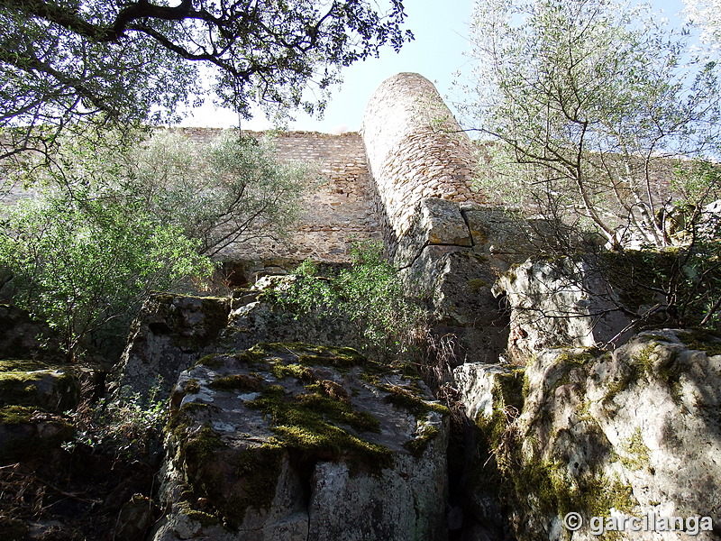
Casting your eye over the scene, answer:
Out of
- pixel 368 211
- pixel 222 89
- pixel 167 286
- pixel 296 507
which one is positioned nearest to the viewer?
pixel 296 507

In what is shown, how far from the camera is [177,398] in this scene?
2.46 m

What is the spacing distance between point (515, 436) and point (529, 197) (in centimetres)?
442

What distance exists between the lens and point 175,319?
3682 mm

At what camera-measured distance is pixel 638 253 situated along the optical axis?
3.54m

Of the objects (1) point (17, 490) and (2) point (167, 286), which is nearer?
(1) point (17, 490)

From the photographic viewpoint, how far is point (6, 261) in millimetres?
4512

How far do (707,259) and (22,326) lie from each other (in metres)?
5.50

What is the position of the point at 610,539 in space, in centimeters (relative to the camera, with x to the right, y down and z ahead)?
(92, 99, 165)

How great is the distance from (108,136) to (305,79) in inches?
180

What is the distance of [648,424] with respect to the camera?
1.73m

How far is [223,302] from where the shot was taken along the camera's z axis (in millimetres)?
4047

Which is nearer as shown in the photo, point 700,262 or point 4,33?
point 700,262

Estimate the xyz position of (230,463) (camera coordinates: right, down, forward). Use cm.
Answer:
(-59, 87, 203)

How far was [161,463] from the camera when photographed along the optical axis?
7.72 feet

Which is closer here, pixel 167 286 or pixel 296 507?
pixel 296 507

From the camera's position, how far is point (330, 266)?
625cm

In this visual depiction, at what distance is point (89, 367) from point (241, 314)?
1.27 metres

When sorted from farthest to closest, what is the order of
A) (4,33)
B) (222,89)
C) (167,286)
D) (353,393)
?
(222,89) > (167,286) > (4,33) > (353,393)

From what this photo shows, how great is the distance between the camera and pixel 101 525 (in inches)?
84.2

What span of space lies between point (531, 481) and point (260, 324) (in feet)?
7.99

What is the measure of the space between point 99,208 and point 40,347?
5.05ft

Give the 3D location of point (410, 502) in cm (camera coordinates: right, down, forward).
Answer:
(25, 115, 221)
